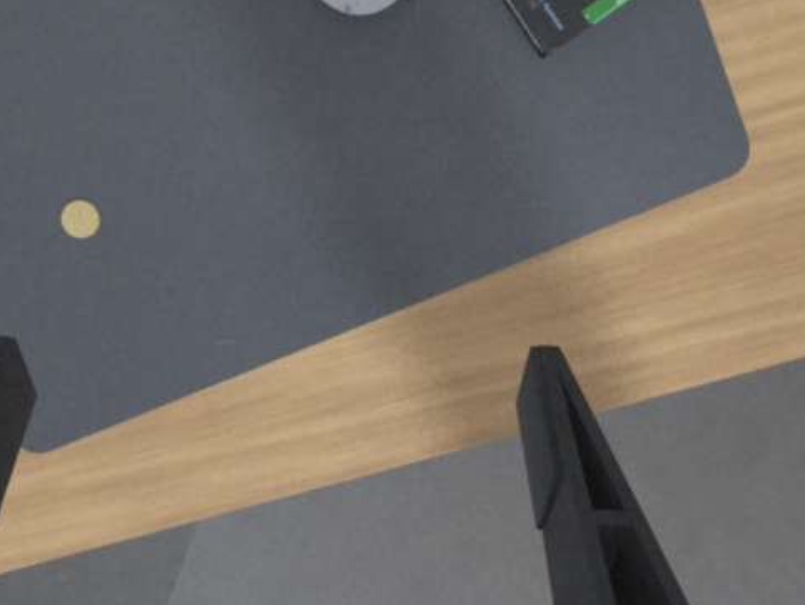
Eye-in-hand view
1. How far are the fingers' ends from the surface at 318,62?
Approximately 12.2 in
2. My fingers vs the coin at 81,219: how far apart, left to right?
4.9 in to the left
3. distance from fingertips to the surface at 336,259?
Approximately 11.9 in
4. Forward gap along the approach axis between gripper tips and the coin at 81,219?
Approximately 9.3 in
